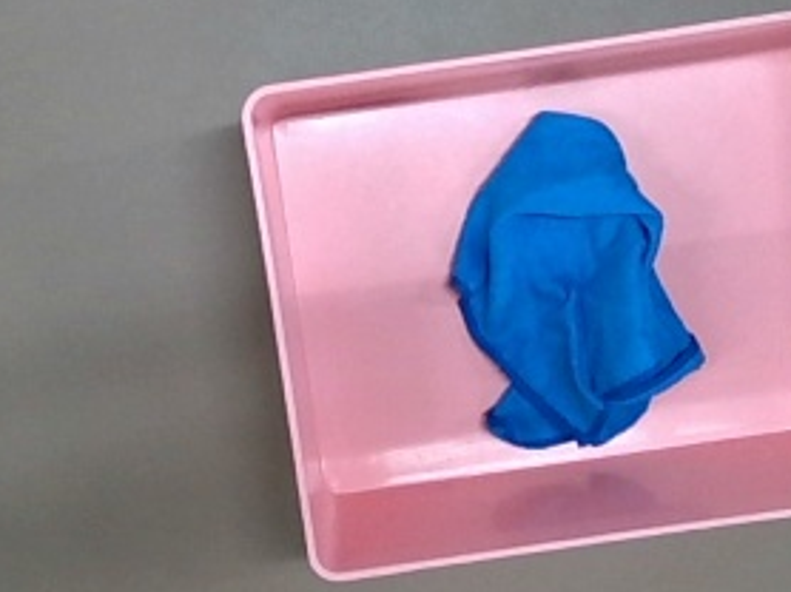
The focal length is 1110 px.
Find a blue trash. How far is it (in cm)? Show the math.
Pixel: (570, 280)
Edge pixels: (517, 137), (610, 439)
Size in pixels = √((610 - 517)² + (439 - 137)²) = 316 px
Physical size ≈ 17.2 cm
Distance = focal length × physical size / size in pixels = 1110 × 17.2 / 316 = 60.4 cm
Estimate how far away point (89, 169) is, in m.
0.61
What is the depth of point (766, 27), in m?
0.55
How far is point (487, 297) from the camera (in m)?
0.60
